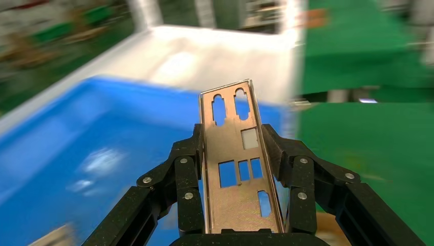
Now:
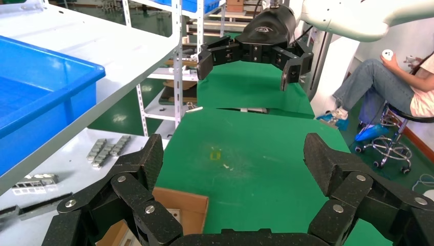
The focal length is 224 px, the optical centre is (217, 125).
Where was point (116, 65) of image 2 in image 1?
[257, 86]
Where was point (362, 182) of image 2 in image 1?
on the gripper
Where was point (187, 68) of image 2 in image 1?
hidden
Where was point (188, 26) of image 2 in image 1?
[255, 3]
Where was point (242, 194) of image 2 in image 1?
[413, 217]
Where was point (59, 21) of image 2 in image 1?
[174, 41]
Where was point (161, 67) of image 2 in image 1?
hidden
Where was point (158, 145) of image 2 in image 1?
on the gripper
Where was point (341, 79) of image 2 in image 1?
out of view
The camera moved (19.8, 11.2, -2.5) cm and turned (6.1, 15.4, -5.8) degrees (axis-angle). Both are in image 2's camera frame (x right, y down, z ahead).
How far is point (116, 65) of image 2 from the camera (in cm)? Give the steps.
Match in image 1: (257, 86)
Lens distortion: small
Without the rotation = (257, 86) rotated by (-6.1, -15.4, 5.8) degrees = (199, 112)
Parallax in x = 199 − 116 = 83 px
Pixels from centre = 199 − 217 = -18 px
Depth = (focal length × move right − pixels from centre × move ahead) / parallax = (224 × 19.8 − (-18) × (-2.5)) / 83 = (4435.2 − 45) / 83 = 4390.2 / 83 = 52.9 cm
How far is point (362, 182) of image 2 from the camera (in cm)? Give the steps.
Match in image 1: it moves with the camera, so can't triangulate
Estimated depth ≈ 10.0 cm
